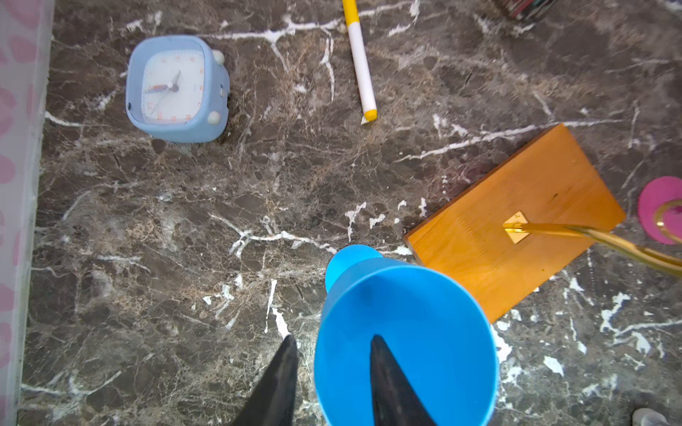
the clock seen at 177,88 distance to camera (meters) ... 0.237
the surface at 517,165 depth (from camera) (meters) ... 0.260
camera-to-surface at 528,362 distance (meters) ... 0.271
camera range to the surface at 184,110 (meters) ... 0.232
